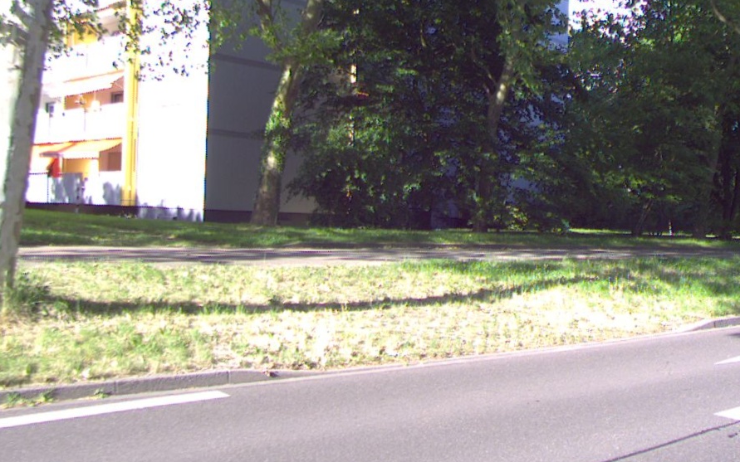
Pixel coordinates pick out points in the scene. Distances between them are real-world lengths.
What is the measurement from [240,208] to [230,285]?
21.4m

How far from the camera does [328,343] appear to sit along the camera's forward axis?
29.2 ft

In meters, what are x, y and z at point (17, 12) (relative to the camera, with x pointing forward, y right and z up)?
(7.96, -3.33, 1.99)

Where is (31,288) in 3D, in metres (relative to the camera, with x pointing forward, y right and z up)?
(8.64, -3.47, -0.56)

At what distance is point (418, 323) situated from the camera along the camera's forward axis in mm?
10465

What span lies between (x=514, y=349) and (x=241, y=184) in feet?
78.2

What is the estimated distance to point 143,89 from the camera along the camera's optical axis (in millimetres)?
34524

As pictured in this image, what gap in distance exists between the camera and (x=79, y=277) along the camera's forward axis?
10513 millimetres

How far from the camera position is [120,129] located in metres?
34.6

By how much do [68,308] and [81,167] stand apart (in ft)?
110

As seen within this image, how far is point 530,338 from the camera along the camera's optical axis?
10087mm

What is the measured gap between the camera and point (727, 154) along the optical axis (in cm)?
3513

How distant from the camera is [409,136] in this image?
80.9ft

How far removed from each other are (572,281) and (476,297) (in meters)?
2.37

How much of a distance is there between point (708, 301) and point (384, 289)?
5.23 metres

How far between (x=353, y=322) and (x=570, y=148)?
22.0 metres

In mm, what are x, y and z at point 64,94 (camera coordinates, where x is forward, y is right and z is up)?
(39412, -14306, 6214)

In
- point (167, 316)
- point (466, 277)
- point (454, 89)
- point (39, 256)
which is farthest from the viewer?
point (454, 89)

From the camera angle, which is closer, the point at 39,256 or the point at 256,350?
the point at 256,350

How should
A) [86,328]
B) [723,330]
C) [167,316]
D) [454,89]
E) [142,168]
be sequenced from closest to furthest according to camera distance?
[86,328]
[167,316]
[723,330]
[454,89]
[142,168]

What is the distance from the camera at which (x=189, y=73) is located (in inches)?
1259

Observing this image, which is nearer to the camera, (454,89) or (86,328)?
(86,328)

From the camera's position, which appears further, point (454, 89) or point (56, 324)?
point (454, 89)
